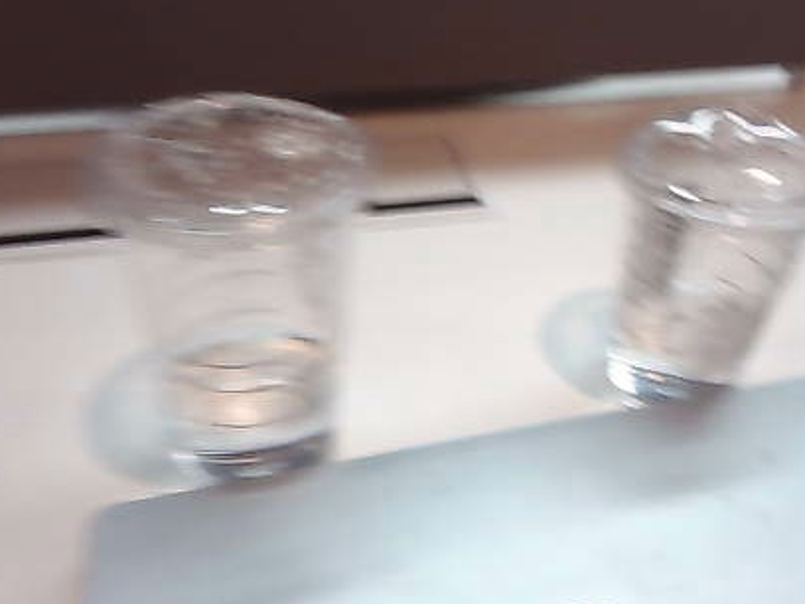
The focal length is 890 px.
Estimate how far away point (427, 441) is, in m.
0.41
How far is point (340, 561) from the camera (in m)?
0.33
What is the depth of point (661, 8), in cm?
65.9
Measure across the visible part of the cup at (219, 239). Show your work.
True size ~ 14.3 cm
Opposite edges: (190, 458), (239, 94)
Size in the image = sqrt((239 - 190)**2 + (458 - 94)**2) = 367 px
